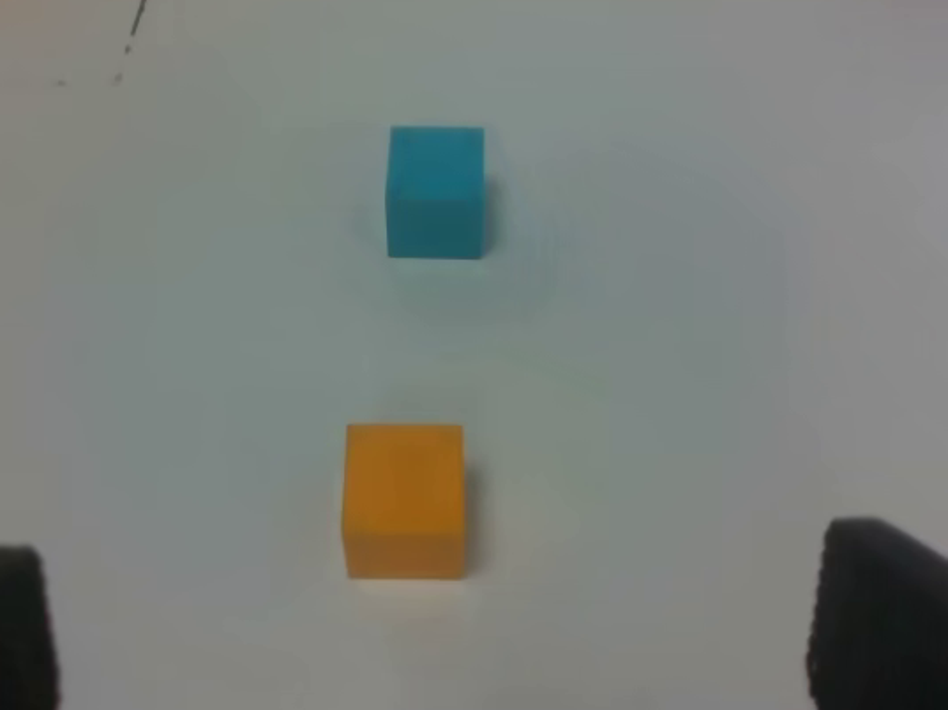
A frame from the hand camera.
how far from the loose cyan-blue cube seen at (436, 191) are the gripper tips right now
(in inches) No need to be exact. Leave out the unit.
11

